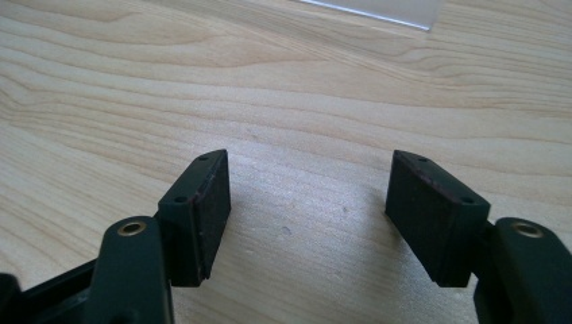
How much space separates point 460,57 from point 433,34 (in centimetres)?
1.9

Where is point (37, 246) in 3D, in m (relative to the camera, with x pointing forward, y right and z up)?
(0.100, -0.086, -0.029)

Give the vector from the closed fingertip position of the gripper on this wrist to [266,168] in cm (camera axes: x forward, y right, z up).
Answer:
(0.2, -1.6, 0.4)

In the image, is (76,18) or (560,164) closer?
(560,164)

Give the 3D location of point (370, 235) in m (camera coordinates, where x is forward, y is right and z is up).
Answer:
(0.102, 0.030, -0.026)

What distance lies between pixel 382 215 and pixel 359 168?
0.020 meters

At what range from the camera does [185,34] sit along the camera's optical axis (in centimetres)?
15.2

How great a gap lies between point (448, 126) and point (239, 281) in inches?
4.11

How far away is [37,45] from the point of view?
0.486 ft

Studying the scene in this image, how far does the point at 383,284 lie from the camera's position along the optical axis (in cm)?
9.5

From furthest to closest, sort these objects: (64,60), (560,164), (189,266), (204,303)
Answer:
(64,60), (560,164), (204,303), (189,266)

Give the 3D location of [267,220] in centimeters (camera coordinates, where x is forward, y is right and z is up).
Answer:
(10.5, -0.6, -2.1)

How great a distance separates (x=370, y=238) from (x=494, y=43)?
0.125 m

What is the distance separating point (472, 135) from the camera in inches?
4.81

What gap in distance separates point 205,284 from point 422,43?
0.486 ft

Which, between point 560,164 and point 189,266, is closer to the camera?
point 189,266

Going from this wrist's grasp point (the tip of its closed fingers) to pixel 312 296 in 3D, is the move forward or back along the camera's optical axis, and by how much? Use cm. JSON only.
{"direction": "back", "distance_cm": 1.9}

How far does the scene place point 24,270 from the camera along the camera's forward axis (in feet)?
0.317

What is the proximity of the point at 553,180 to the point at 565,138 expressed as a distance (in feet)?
0.076

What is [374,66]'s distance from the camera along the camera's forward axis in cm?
14.0

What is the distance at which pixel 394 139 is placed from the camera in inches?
4.77

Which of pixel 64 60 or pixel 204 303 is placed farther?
pixel 64 60

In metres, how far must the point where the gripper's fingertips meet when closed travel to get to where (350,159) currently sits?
0.019

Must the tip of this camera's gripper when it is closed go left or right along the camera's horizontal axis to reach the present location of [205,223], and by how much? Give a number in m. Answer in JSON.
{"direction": "left", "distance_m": 0.027}

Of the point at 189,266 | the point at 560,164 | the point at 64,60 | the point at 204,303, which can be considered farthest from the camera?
the point at 64,60

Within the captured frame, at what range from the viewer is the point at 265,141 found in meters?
0.121

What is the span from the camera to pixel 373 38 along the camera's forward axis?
0.150m
